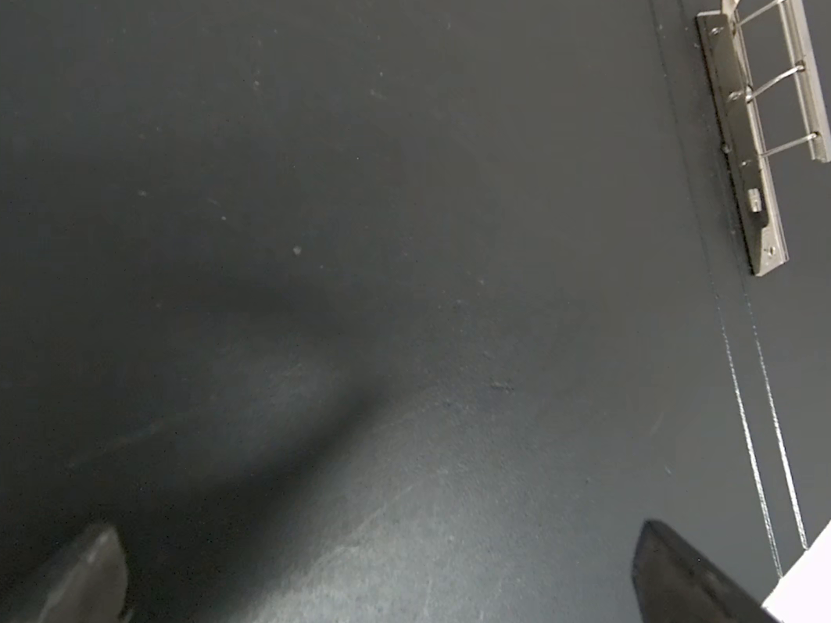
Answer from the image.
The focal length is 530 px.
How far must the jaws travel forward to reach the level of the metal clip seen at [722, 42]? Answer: around 0.155 m
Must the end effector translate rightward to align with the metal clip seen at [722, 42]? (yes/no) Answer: yes
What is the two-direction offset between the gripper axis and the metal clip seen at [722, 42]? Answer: 0.139 m to the right / 0.064 m up
